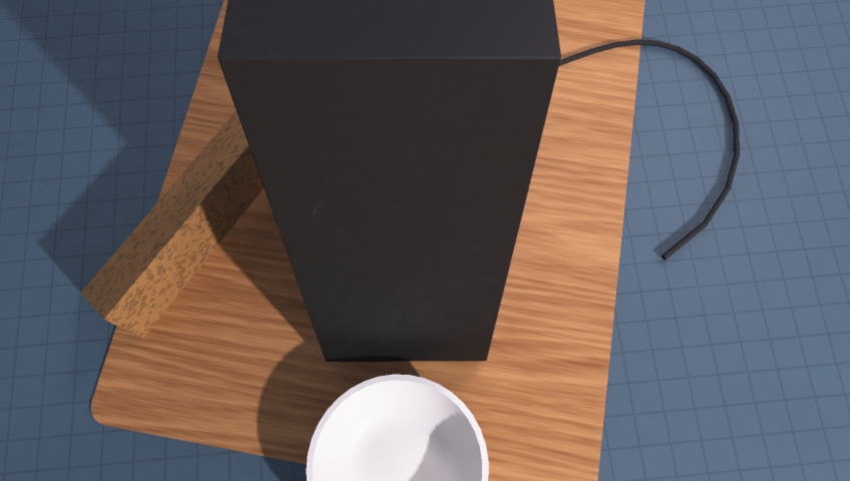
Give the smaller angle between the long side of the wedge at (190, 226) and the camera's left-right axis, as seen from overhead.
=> Around 56 deg.
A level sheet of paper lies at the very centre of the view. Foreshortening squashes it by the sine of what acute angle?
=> Around 72 deg.
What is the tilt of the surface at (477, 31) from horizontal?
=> Around 11 deg.
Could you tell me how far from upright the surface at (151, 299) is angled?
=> Around 0 deg.
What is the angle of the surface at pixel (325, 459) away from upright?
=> Around 31 deg.
